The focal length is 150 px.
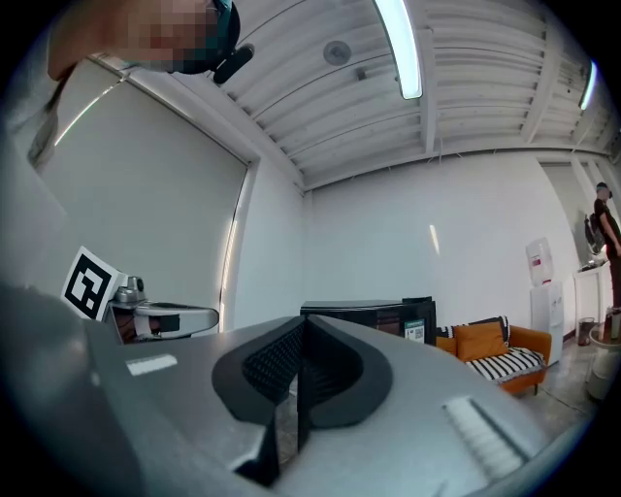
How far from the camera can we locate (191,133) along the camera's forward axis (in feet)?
3.335

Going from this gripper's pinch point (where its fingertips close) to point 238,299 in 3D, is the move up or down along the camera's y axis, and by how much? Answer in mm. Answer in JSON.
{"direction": "down", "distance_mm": 402}

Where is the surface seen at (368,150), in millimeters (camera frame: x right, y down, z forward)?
(818, -1296, 1737)

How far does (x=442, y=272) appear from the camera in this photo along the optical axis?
46.62 inches

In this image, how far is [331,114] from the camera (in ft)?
4.269

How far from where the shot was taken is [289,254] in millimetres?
1814

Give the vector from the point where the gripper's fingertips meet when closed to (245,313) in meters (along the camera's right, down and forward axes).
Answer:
(-0.544, 0.535, 1.032)

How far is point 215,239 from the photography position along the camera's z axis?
124.2cm

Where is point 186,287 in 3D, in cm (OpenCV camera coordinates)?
(-98.4, 34.7, 95.5)

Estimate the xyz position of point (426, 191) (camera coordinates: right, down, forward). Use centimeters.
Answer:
(144.7, -65.5, 146.1)

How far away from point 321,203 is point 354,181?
0.607m

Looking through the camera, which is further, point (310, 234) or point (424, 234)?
point (310, 234)

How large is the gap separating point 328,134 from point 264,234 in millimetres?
1452

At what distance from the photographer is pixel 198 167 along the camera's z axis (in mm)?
1115

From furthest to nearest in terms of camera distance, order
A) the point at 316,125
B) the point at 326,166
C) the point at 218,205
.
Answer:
the point at 326,166
the point at 316,125
the point at 218,205

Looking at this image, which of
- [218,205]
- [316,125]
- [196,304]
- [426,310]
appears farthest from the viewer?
[316,125]

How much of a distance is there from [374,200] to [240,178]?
170.1 centimetres

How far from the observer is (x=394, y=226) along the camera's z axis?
158.2 centimetres

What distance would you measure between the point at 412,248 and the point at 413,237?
0.135 m

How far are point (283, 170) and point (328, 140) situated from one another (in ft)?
2.415

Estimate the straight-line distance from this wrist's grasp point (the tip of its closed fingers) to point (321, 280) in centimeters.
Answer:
182.8

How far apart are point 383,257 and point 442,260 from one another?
649 mm

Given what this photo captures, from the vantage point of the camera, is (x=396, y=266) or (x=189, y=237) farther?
(x=396, y=266)

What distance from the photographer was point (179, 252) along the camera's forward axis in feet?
3.121

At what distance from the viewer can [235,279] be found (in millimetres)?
1159

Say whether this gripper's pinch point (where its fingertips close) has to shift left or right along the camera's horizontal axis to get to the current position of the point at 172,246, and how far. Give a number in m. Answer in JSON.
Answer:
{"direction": "left", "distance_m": 1.066}

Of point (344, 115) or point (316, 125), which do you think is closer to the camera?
point (344, 115)
